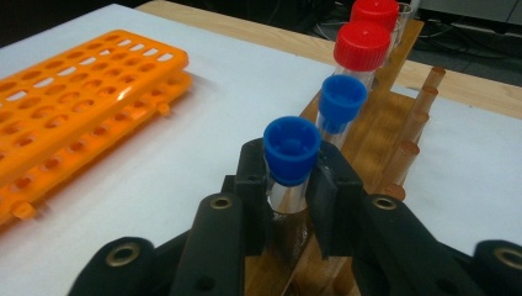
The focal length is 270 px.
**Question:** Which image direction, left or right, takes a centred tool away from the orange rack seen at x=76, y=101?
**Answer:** Right

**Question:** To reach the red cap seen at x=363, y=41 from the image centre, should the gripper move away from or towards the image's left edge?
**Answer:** Away from

